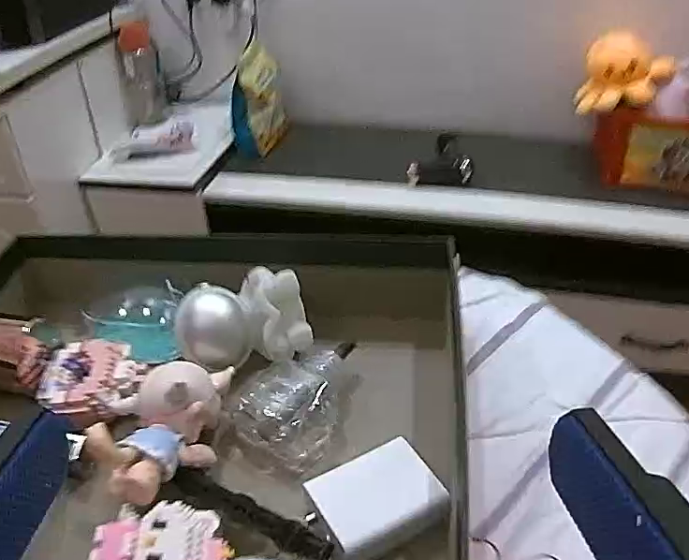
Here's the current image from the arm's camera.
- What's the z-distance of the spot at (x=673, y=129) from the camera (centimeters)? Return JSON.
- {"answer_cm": 95.5}
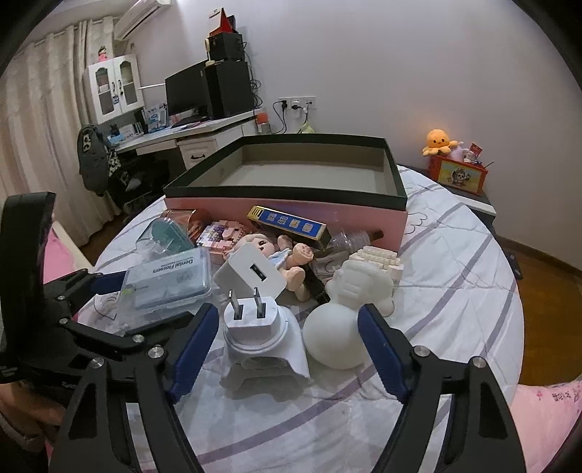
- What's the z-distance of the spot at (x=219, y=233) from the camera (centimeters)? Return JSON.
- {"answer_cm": 22.4}
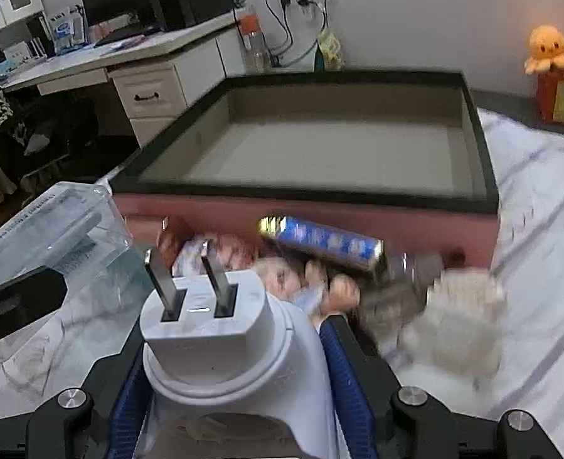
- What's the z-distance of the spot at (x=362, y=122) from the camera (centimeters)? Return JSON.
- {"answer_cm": 40.3}
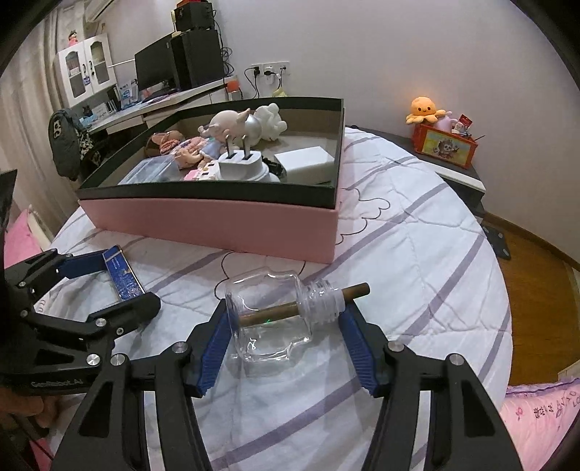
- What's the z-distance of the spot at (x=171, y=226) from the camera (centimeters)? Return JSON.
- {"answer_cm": 15.8}
